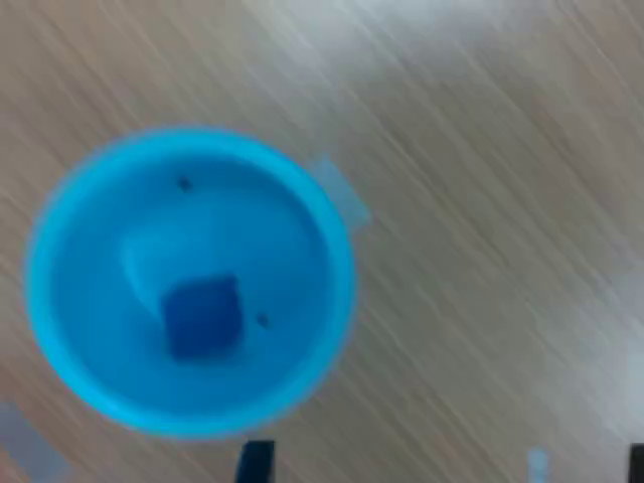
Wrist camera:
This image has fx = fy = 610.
<question>Compute the depth of the spot at (405,129) in camera coordinates.</question>
<answer>Around 25.3 centimetres.</answer>
<question>Determine the distance from the spot at (200,441) to the spot at (167,439).</question>
<answer>Around 1.5 centimetres.</answer>
<question>Estimate the camera's range to the spot at (167,439).</question>
<answer>Around 27.6 centimetres.</answer>
<question>Which is at less depth: the spot at (200,441) or the spot at (106,411)?</question>
<answer>The spot at (106,411).</answer>
<question>So how far is the spot at (405,129) from the spot at (106,411)?</question>
<answer>Around 15.4 centimetres.</answer>
<question>Compare the depth of the spot at (374,71) and the spot at (341,283). Which is farther?</question>
<answer>The spot at (374,71).</answer>
<question>I'd like to know the distance between the spot at (341,283) and the spot at (374,71).</question>
<answer>Around 10.2 centimetres.</answer>
<question>Under 20 centimetres from the camera, the spot at (550,315)? Reply YES or NO.</question>
<answer>NO.</answer>
